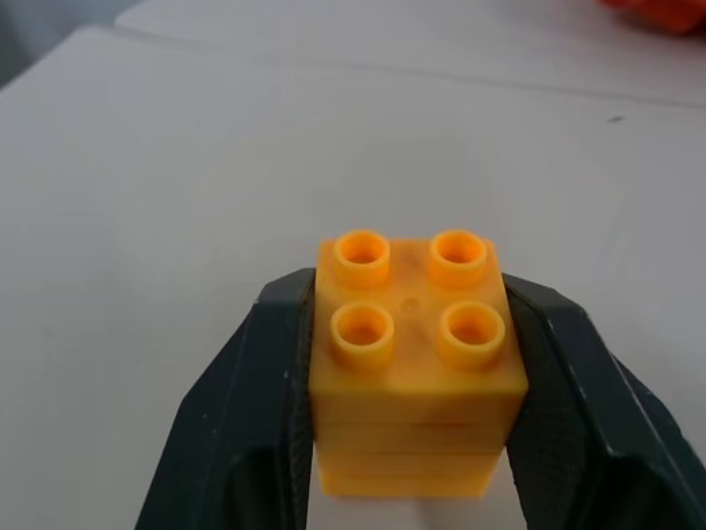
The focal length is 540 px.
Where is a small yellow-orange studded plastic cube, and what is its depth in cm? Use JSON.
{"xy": [416, 363], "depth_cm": 7.6}
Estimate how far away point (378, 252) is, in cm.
8.8
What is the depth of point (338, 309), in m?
0.08
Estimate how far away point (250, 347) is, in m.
0.07
